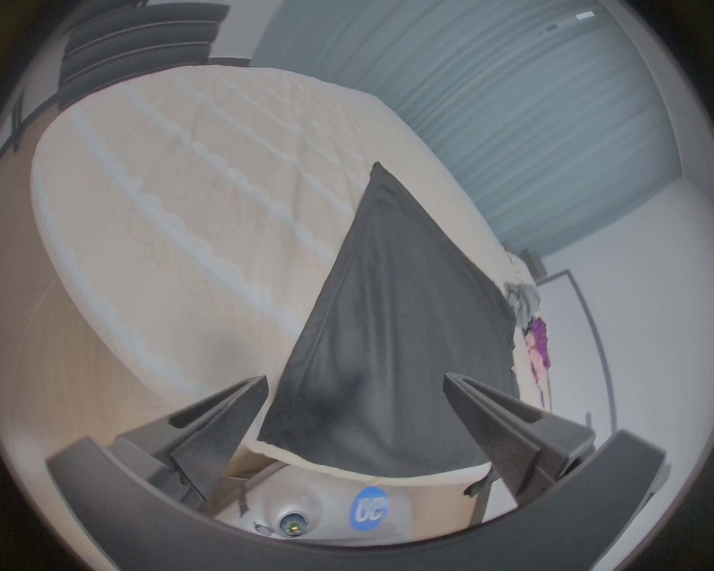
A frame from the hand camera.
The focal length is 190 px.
Work out how far the point at (x=397, y=303) is from the point at (x=289, y=296). In cm, please. Answer: 11.4 cm
what is distance of the point at (x=397, y=303) to the camera
In cm, please. Answer: 20.7 cm
depth of the point at (x=504, y=378)
In cm, please. Answer: 35.7 cm
Depth to the point at (x=469, y=219), please. In cm, please. Answer: 73.7 cm
Need to know the nearer one: the point at (x=225, y=155) or the point at (x=438, y=349). Answer: the point at (x=225, y=155)
Estimate the distance between the camera and the point at (x=321, y=415). In cm, please. Answer: 11.7 cm
i need the depth for the point at (x=289, y=296)
In cm, please. Answer: 14.7 cm
How far does the point at (x=438, y=349) sit from the point at (x=504, y=378) in cm? Answer: 31.2 cm
